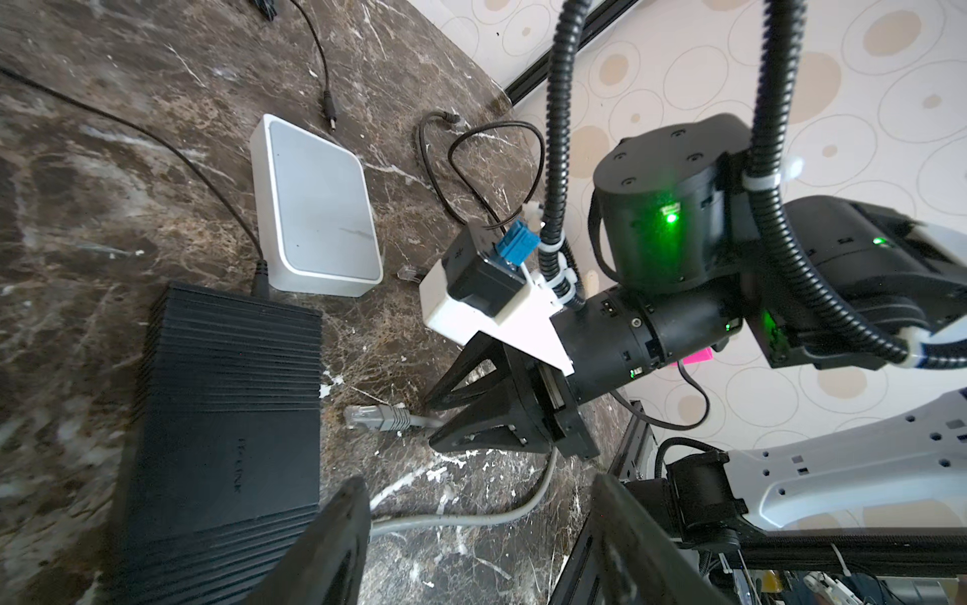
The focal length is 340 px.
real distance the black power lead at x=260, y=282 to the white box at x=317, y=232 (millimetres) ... 46
